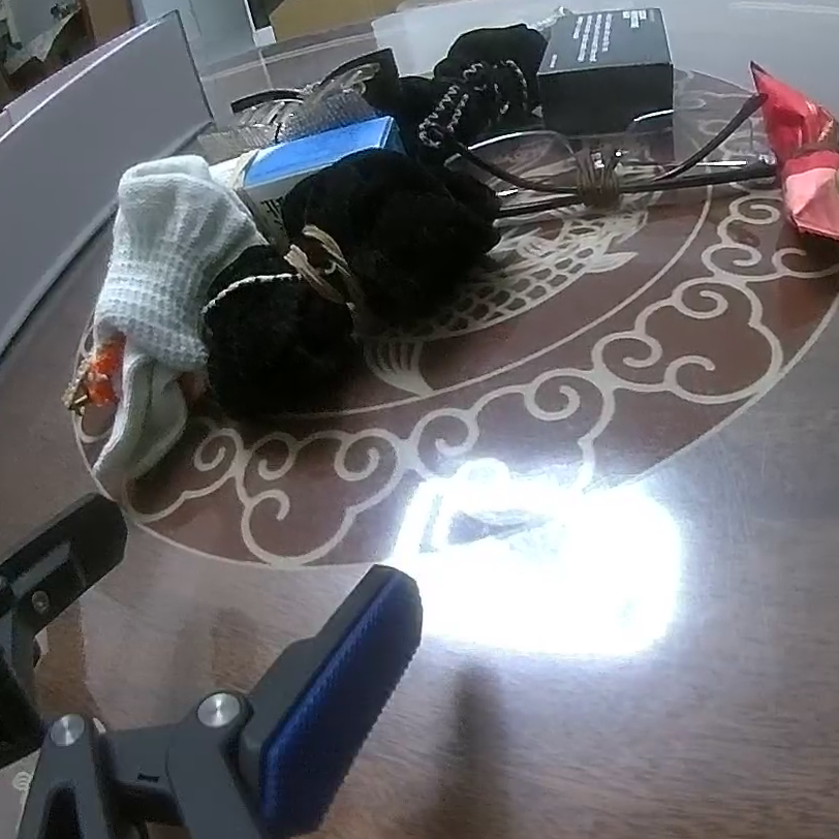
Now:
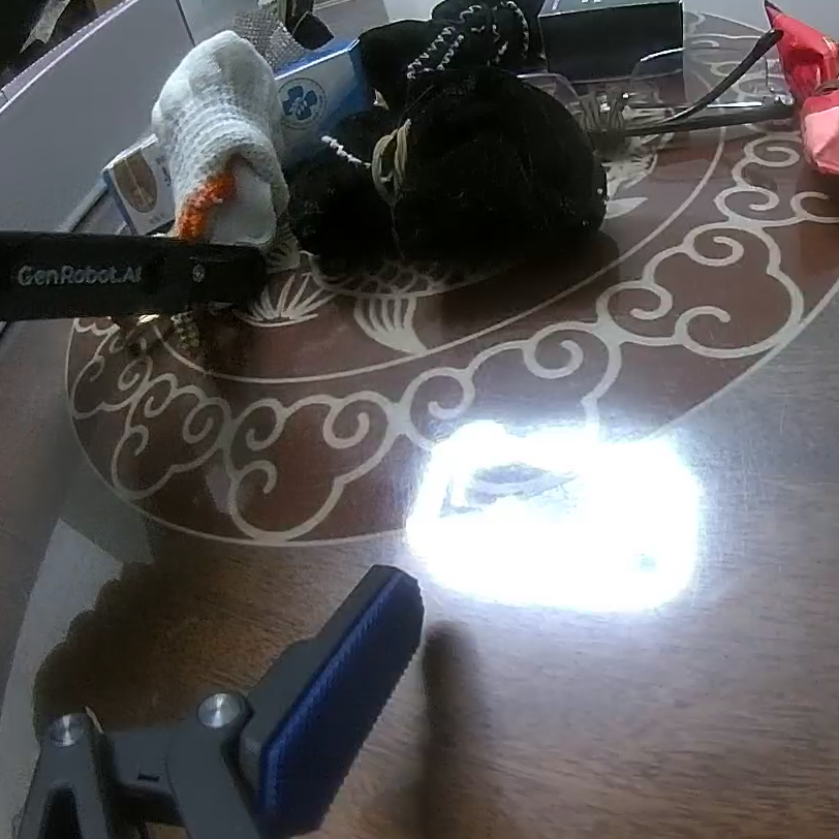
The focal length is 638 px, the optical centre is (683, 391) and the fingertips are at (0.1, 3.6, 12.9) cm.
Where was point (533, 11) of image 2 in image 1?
[531, 70]
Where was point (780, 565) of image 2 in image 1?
[762, 593]
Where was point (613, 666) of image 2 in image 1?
[609, 681]
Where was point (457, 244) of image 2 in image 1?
[460, 293]
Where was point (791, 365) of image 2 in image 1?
[771, 411]
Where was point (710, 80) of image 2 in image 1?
[698, 139]
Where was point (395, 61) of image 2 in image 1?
[407, 120]
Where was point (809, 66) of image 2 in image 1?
[791, 128]
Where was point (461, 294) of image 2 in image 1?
[465, 340]
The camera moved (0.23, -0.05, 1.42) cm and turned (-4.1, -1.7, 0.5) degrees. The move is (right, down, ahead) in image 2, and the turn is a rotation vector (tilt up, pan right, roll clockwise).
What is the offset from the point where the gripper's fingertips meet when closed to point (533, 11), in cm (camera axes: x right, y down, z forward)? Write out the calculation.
Same point in image 1: (531, 70)
Lens distortion: too large to triangulate
Depth by eye ≈ 24.5 cm
Right of the camera ≈ -6.8 cm
Down from the camera ≈ -17.2 cm
From the fingertips = (right, down, depth) - fingertips = (-6.8, -17.2, 24.5) - (0.1, 3.6, 12.9) = (-6.9, -20.8, 11.6) cm
Between the fingers? no
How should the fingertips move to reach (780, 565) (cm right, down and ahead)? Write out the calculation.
Same point in image 1: (762, 593)
Lens distortion: too large to triangulate
Depth by eye ≈ 12.2 cm
Right of the camera = (x - centre x) × depth / focal length = (780 - 683) × 12.2 / 638 = 1.9 cm
Down from the camera = (y - centre y) × depth / focal length = (565 - 391) × 12.2 / 638 = 3.3 cm
From the fingertips = (right, down, depth) - fingertips = (1.9, 3.3, 12.2) - (0.1, 3.6, 12.9) = (1.8, -0.3, -0.7) cm
Between the fingers? yes
